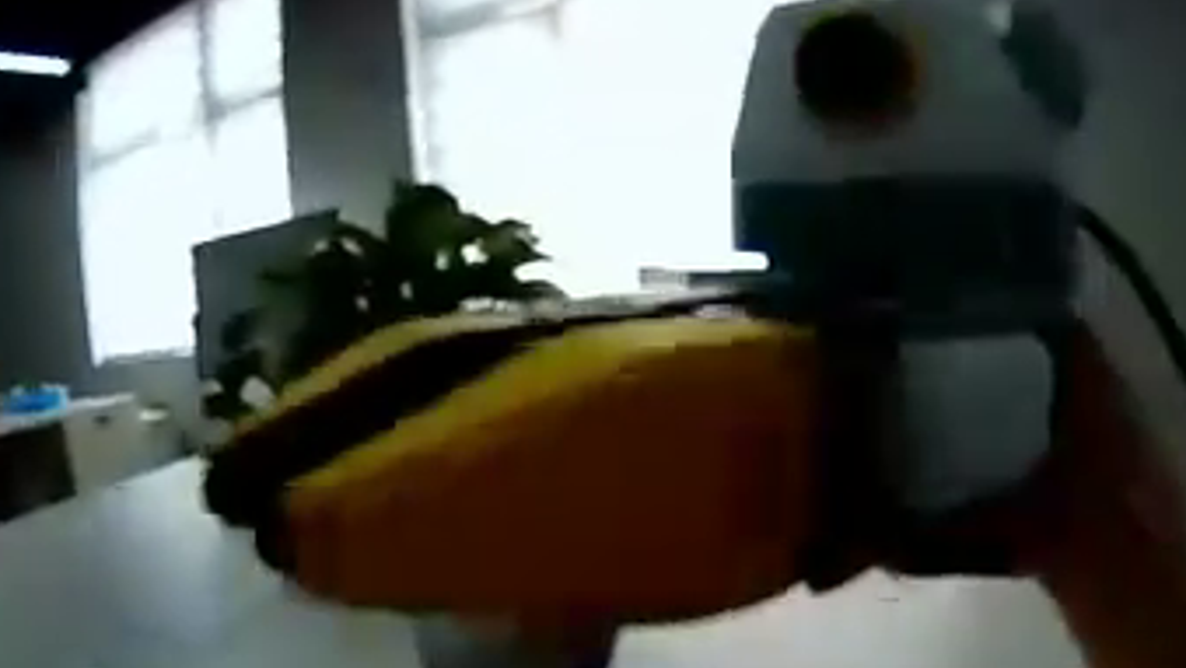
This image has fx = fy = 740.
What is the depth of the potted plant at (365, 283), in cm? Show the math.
Real span ≈ 35.9 cm
Edge pixels: (223, 340), (520, 223)
Apparent span = √((520 - 223)² + (340 - 223)²) = 319 px
Distance = focal length · real span / apparent span = 740 · 35.9 / 319 = 83.3 cm
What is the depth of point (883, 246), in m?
0.132
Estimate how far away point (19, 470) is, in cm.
256.4
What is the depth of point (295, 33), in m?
2.660
